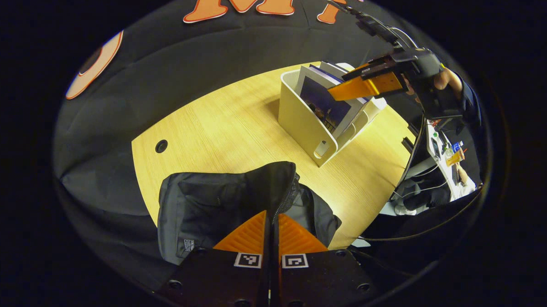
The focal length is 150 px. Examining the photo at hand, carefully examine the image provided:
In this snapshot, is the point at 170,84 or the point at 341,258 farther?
the point at 170,84

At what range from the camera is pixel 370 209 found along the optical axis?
375 mm

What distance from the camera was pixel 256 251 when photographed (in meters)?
0.075

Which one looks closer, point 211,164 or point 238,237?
point 238,237

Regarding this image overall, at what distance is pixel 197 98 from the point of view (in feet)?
1.755

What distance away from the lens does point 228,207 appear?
31.4 cm

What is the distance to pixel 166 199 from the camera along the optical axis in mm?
282

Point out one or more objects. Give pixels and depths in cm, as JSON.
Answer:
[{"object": "bookshelf", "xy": [307, 123], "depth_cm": 35.6}, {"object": "schoolbag", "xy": [216, 205], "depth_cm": 30.9}]

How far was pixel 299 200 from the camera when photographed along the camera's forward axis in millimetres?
356

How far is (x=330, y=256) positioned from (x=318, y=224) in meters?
0.294

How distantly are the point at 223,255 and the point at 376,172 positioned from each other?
55.7 centimetres

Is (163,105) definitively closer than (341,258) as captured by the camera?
No

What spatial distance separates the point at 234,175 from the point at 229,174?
0.041 feet

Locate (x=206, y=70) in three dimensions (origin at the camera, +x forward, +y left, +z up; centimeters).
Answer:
(41.0, 23.9, 34.9)

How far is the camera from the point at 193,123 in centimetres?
48.9

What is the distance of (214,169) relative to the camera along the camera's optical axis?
410mm

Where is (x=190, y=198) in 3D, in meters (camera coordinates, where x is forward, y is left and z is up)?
(0.299, 0.204, -0.125)

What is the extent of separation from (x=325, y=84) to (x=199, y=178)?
0.398 meters
